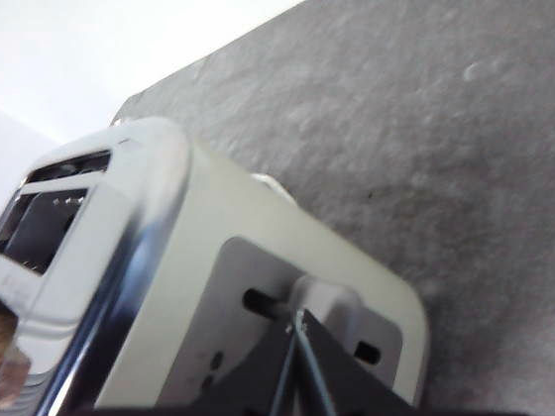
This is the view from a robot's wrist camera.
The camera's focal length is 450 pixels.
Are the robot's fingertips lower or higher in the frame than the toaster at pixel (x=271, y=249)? lower
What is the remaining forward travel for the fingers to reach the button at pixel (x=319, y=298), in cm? 3.0
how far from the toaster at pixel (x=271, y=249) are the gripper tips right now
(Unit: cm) 4.6
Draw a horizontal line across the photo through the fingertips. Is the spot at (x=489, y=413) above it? no
